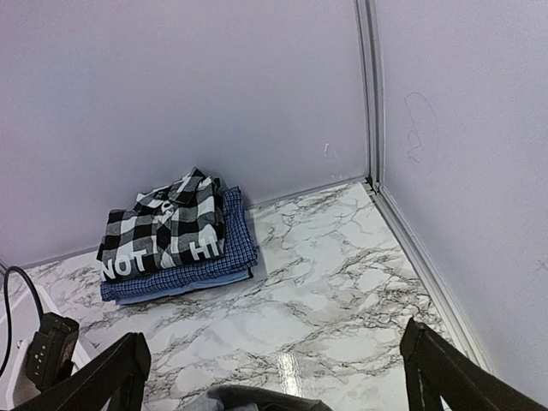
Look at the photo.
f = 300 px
What's the z-distance of point column 418, row 378 from the camera? Point column 418, row 378 is at a depth of 7.9cm.
Depth reading at point column 325, row 185? Measured from the camera, point column 325, row 185 is 67.5cm away.
camera-to-point column 384, row 69 minus camera-to-point column 496, row 55? The offset in depth of point column 384, row 69 relative to point column 496, row 55 is 27.6cm.
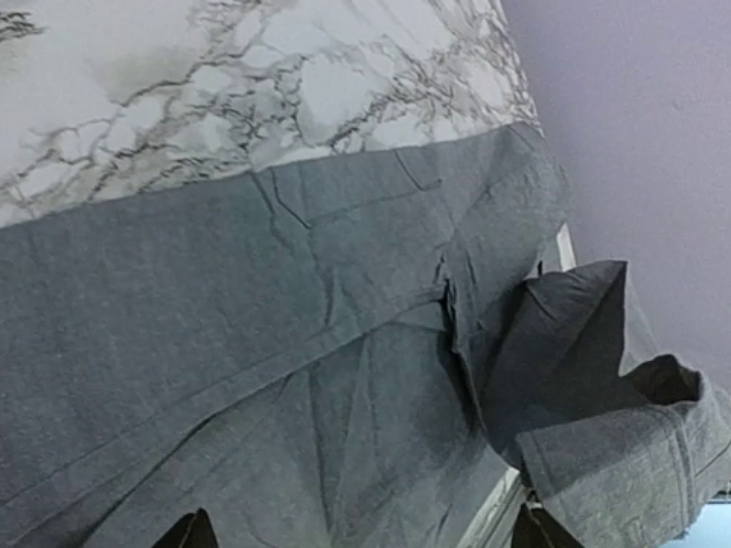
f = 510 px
What's the z-distance of point column 58, row 443 from the camera? Point column 58, row 443 is at a depth of 14.4cm.
Depth reading at point column 159, row 547? Measured from the camera, point column 159, row 547 is 7.5cm away.
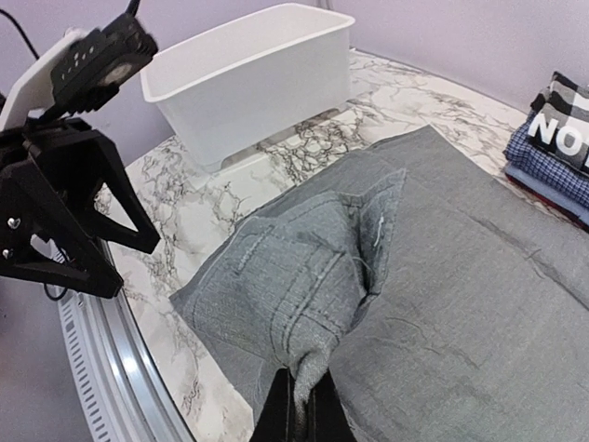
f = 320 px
What's the z-distance of point column 352, row 113 from the camera? Point column 352, row 113 is at a depth of 54.9cm.
Depth reading at point column 484, row 407? Measured from the camera, point column 484, row 407 is 22.7cm away.
